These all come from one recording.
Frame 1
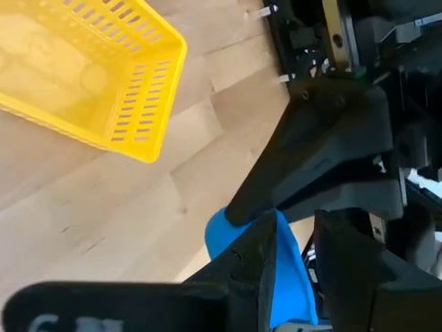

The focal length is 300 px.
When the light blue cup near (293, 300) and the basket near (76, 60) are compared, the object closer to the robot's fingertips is the light blue cup.
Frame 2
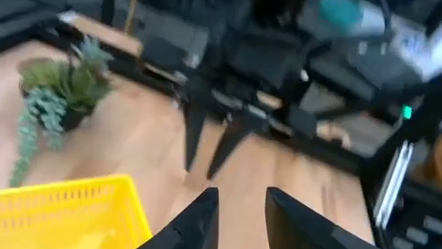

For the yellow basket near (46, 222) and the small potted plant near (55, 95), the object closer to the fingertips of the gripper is the yellow basket.
